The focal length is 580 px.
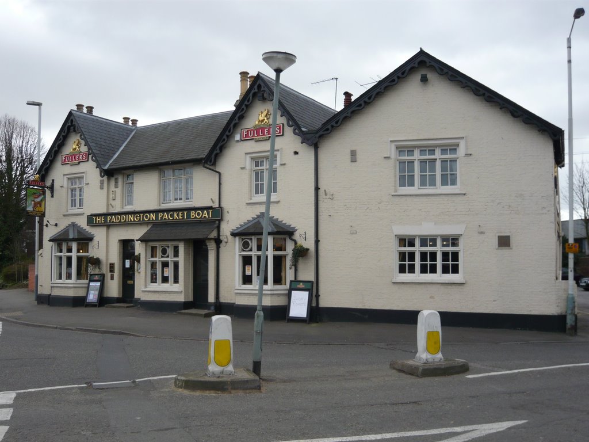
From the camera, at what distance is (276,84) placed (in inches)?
403

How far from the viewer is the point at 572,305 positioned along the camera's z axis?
15664 millimetres

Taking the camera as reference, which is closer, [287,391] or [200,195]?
[287,391]

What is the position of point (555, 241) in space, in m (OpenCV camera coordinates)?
(7.47, 0.58, 16.55)

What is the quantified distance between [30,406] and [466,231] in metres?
12.8

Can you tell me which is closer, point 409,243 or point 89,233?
point 409,243

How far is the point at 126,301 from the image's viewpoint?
23.8 meters

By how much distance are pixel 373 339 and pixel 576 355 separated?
478 centimetres

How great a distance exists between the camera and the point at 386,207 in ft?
58.7

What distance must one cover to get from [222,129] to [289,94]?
296 centimetres

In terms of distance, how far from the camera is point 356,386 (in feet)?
30.6

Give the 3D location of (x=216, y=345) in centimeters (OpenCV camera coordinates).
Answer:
(-121, 193, 902)

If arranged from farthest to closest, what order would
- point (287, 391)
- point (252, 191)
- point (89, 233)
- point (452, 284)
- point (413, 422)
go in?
point (89, 233), point (252, 191), point (452, 284), point (287, 391), point (413, 422)

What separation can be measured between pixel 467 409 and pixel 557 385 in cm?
232

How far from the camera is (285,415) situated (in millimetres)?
7445

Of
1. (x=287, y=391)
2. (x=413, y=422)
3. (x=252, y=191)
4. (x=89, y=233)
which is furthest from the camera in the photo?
(x=89, y=233)

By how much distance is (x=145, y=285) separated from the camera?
22234mm

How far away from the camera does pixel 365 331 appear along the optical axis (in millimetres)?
16203

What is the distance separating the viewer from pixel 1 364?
1133 centimetres

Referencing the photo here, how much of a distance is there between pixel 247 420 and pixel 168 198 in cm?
1636

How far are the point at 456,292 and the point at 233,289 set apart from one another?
7628mm

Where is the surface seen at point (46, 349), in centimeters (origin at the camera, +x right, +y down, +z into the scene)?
(-571, 294, 1332)

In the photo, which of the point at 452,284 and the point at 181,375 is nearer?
the point at 181,375
